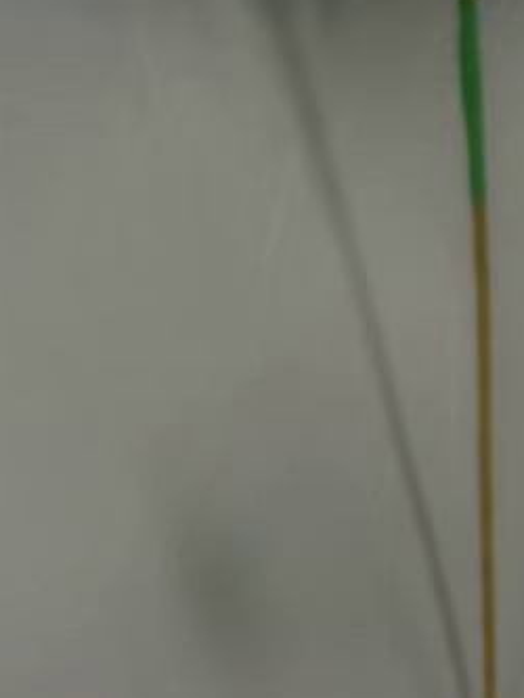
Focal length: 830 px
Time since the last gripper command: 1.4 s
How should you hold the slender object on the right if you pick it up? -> Gently, without bending it
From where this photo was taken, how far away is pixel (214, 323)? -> roughly 17.5 centimetres
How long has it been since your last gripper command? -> It has been 1.4 seconds since my last gripper command.
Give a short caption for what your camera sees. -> Thin two-toned stick and a shadow
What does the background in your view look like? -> It is a plain, grey surface with some blurry darker patches.
